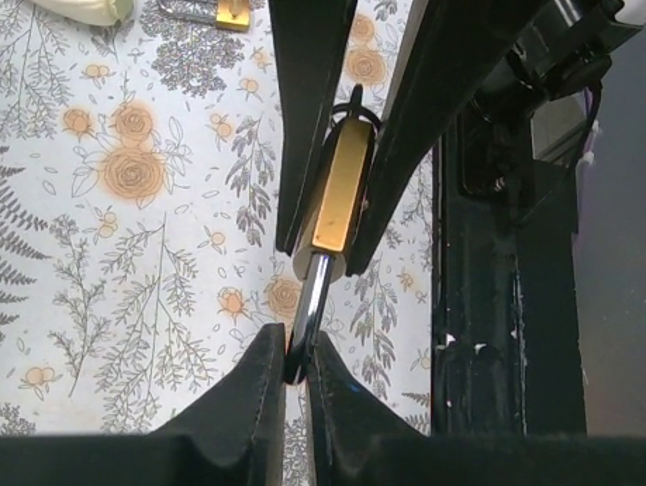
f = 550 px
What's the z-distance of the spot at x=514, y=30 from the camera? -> ~9.9cm
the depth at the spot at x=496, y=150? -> ~48.7cm
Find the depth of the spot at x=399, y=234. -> ~43.8cm
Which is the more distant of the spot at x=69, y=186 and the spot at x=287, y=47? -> the spot at x=69, y=186
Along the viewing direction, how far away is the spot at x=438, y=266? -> ~44.0cm
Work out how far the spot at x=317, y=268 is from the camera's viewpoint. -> ~11.9cm
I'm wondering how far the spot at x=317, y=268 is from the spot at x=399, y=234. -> ~32.5cm
